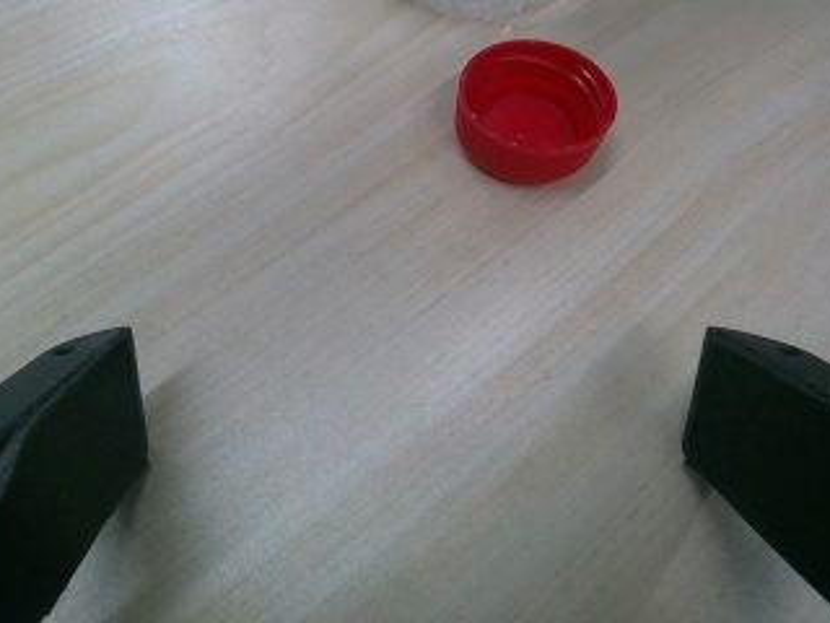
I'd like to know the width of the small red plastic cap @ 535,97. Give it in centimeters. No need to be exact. Roughly 3 centimeters
